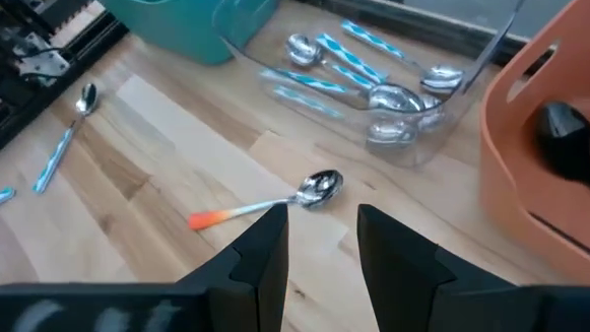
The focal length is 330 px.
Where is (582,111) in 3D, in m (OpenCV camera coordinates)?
(0.248, -0.047, 0.283)

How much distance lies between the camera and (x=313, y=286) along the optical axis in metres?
0.289

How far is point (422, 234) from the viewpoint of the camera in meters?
0.283

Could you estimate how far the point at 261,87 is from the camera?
41.4 cm

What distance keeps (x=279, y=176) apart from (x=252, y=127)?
0.078 meters

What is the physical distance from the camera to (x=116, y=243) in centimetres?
37.1

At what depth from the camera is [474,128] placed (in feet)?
1.026

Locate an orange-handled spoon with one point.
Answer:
(267, 204)

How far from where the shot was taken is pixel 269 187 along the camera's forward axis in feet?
1.138

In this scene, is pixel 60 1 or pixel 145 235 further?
pixel 60 1

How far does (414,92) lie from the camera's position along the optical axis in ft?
1.133

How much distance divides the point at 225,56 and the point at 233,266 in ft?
1.400

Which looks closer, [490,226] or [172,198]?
[490,226]

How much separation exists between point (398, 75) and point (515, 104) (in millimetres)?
140

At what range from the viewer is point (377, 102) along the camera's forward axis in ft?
1.114

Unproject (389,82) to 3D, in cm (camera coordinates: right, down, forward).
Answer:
(9.9, -8.8, 34.6)

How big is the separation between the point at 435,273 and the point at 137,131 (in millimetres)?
458

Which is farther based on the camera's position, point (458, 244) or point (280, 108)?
point (280, 108)
